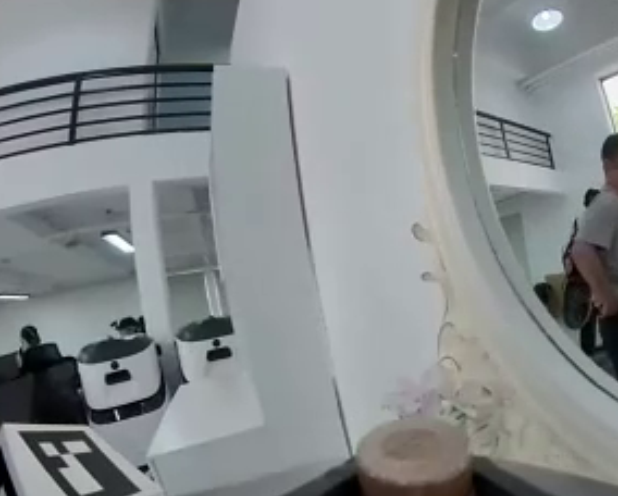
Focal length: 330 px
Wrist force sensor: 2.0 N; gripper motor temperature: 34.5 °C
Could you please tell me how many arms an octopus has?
An octopus has eight arms.
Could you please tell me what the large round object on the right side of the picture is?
A mirror
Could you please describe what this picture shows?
It shows a bright white indoor space with a black-railed upper level, some white machines on the left, and a decorated round frame on the right reflecting a person in a grey shirt.
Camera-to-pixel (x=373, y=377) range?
683 mm.
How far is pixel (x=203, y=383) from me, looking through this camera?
1742 mm.
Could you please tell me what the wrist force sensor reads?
2.0 N
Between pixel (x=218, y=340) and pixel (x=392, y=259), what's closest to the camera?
Pixel (x=392, y=259).
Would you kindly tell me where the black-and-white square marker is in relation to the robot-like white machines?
The black-and-white marker is in front of the white machines, toward the bottom left corner.
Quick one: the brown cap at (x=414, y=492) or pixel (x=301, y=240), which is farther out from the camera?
Pixel (x=301, y=240).
